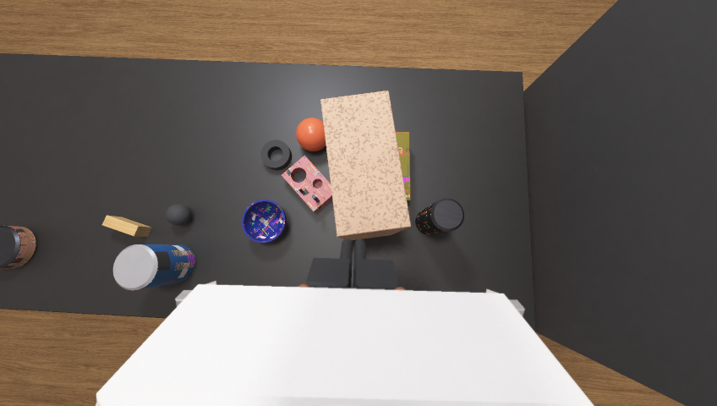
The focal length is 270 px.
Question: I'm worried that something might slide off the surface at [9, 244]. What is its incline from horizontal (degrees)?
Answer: 0

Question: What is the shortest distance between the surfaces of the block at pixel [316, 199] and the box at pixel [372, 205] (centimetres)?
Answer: 0.6

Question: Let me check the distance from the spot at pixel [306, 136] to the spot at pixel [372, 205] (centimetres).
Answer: 26.4

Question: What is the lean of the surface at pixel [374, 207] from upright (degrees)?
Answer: 90

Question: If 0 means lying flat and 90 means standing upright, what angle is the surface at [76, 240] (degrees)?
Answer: 0

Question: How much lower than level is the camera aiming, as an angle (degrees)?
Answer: 81

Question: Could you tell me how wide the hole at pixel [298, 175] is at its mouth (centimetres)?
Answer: 3.1

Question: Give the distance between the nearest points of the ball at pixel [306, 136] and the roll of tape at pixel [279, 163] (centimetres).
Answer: 2.6

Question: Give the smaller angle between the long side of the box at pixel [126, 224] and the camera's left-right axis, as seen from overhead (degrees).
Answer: 18

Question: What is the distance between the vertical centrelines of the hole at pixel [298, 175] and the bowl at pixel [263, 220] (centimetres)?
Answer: 11.2

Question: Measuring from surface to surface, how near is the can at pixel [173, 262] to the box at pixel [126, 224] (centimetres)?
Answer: 5.0

